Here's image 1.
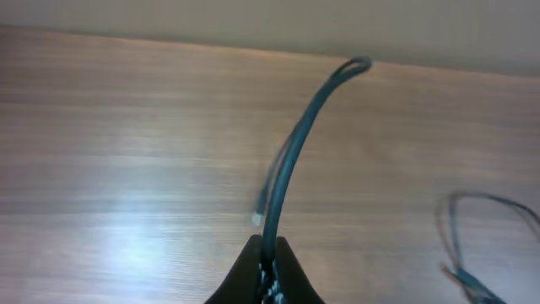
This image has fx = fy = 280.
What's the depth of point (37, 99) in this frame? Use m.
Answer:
0.37 meters.
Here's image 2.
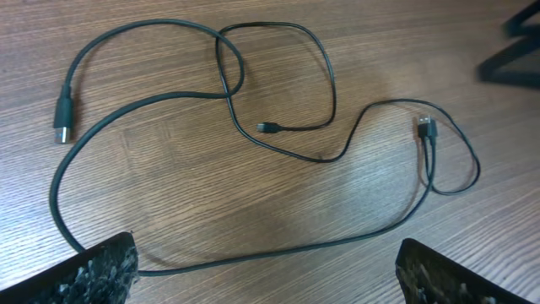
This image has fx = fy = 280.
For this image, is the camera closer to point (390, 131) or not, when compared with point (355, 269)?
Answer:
Nope.
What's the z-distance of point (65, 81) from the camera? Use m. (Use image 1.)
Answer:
0.38 meters.
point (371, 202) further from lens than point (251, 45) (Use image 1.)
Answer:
Nope.
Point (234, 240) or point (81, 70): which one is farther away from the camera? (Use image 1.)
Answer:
Point (81, 70).
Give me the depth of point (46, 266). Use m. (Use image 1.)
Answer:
0.29 meters.
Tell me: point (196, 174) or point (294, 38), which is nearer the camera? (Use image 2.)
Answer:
Point (196, 174).
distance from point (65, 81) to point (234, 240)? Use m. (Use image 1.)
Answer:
0.33 meters.
